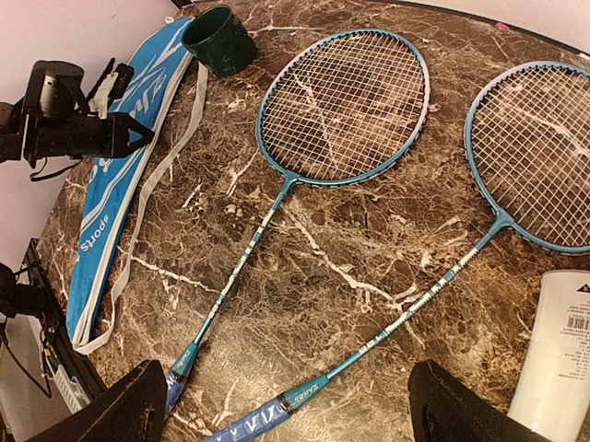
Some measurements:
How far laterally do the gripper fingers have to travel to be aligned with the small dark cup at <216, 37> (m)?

With respect to the gripper tips, the lateral displacement of the small dark cup at <216, 37> is 0.097 m to the left.

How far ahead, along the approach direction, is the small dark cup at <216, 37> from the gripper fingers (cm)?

Looking down the gripper's axis, the fingertips are behind the small dark cup at <216, 37> by 38.0 cm.

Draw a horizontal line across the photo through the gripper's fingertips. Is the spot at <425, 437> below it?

Yes.

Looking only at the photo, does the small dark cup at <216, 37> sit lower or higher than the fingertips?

In the photo, the small dark cup at <216, 37> appears higher than the fingertips.

